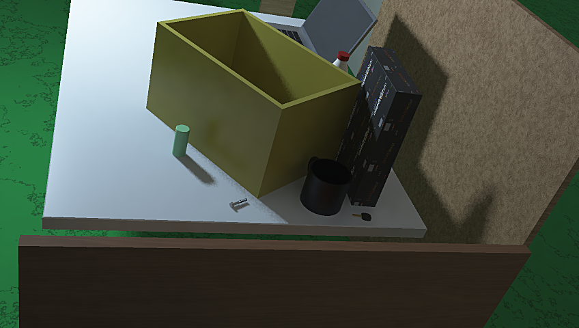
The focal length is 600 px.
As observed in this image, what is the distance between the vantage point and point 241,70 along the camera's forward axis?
1531mm

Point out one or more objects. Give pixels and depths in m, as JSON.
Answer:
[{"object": "cylinder", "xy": [180, 141], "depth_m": 1.274}, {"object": "box", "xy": [377, 124], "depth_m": 1.222}, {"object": "mug", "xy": [323, 192], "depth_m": 1.226}]

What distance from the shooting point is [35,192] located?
2.097 meters

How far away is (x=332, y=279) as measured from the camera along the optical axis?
37.17 inches

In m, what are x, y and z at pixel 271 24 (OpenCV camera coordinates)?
(-0.060, -0.457, 1.984)

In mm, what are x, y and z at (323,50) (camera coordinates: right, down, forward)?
(103, -348, 1846)

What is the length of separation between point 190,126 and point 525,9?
0.850 meters

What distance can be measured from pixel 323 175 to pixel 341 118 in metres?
0.133

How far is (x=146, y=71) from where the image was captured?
1.562 meters

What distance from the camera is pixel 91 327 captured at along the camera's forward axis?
887 millimetres

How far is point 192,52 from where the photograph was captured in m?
1.251

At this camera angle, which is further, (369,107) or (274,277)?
(369,107)

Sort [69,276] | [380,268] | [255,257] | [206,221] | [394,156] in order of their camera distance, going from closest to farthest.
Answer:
[69,276] → [255,257] → [380,268] → [206,221] → [394,156]

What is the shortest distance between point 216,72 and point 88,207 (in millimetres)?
362

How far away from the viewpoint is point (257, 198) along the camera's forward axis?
125.1 centimetres

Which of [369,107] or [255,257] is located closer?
[255,257]

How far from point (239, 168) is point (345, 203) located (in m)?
0.245

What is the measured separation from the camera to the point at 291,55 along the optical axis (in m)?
1.404
